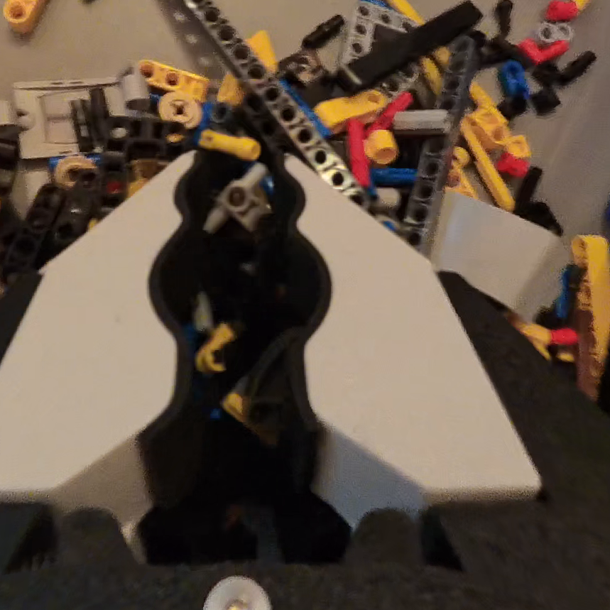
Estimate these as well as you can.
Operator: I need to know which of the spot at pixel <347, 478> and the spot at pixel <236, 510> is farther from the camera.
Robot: The spot at pixel <236, 510>
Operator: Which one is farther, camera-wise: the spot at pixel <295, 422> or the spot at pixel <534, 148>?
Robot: The spot at pixel <534, 148>
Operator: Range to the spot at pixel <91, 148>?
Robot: Around 163 millimeters
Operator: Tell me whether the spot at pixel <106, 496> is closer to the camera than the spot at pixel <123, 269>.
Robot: Yes
